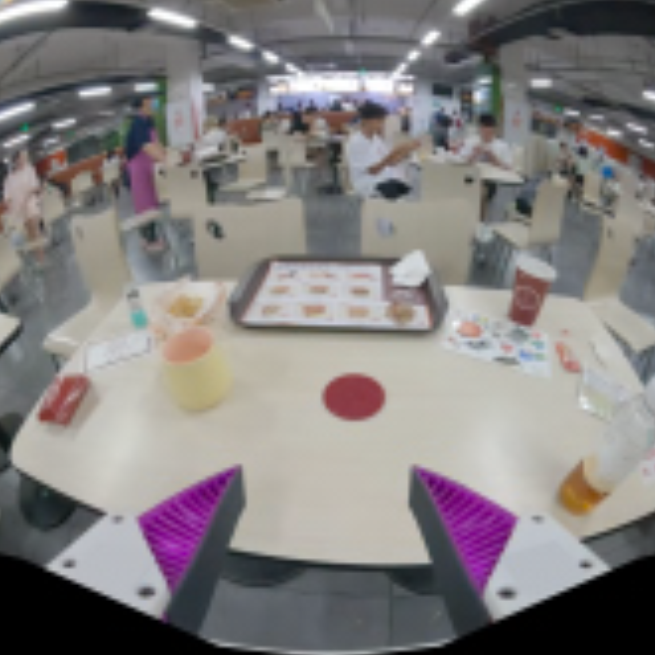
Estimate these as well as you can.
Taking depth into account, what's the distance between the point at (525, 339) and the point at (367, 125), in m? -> about 2.312 metres
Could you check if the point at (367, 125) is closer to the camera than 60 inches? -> nope
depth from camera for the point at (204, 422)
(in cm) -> about 46.7 centimetres
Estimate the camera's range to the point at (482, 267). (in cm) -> about 273.7 centimetres
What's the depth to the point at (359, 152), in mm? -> about 2424 millimetres
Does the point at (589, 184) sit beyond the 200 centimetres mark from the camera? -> yep
